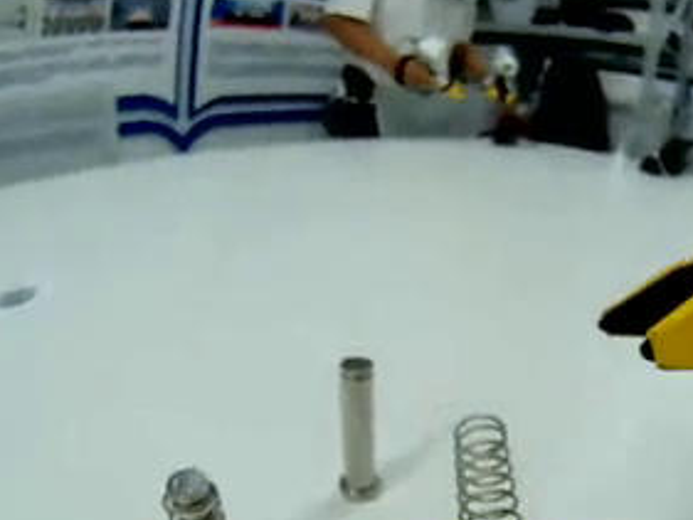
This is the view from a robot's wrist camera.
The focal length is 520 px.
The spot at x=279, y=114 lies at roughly 247.8 cm from the camera.
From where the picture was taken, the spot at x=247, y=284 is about 39.7 cm away.
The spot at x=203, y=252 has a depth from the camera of 46.4 cm.
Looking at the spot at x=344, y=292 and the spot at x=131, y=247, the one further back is the spot at x=131, y=247.
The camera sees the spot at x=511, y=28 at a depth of 222.4 cm.
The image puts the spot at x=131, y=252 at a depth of 46.7 cm.
